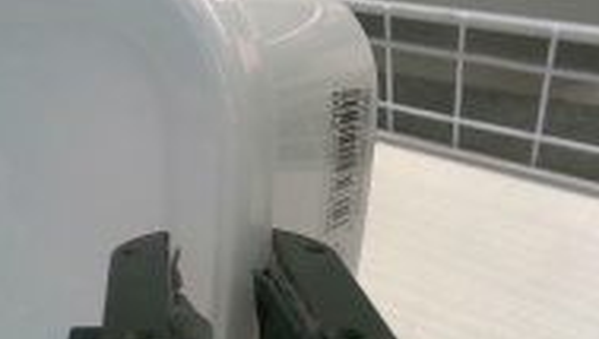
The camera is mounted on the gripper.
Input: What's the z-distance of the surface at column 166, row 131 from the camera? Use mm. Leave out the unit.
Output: 107
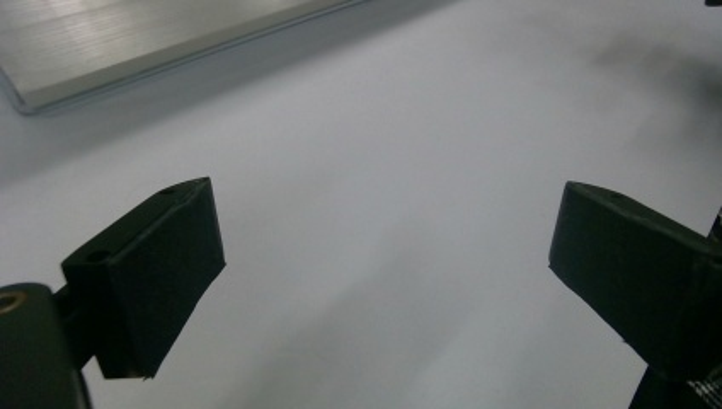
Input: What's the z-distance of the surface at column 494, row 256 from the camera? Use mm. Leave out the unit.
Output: 182
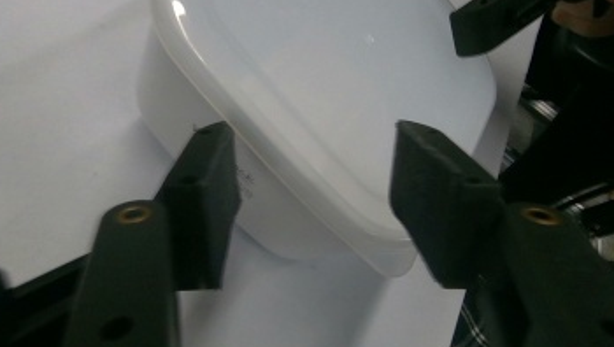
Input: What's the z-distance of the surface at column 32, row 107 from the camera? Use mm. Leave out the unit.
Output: 138
